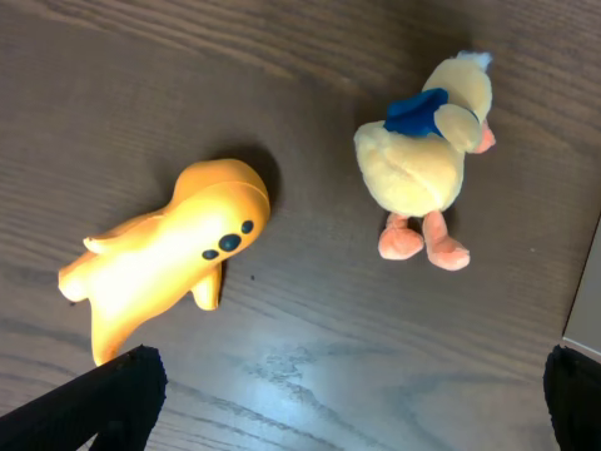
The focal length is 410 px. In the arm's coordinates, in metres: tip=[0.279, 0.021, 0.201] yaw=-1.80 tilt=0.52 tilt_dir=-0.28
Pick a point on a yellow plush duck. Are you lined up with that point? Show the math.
Yellow plush duck: pixel (428, 158)
Spot straight below the gripper: (338, 287)
Offset right in the image ~ 0.053 m
Offset up in the image ~ 0.085 m
Image right, in the arm's axes = (cos(yaw), sin(yaw)) = (cos(-1.80), sin(-1.80)) = (-0.227, -0.974)
Image up, in the arm's axes = (-sin(yaw), cos(yaw)) = (0.974, -0.227)
Move = offset right * image right + offset up * image up = 0.053 * (-0.227, -0.974) + 0.085 * (0.974, -0.227) = (0.071, -0.071) m
Goal = tip + move = (0.279, 0.021) + (0.071, -0.071) = (0.350, -0.050) m
Distance to move = sqrt(0.071**2 + (-0.071)**2) = 0.100 m
Lined up (within 0.02 m)? 0.100 >= 0.02, so no
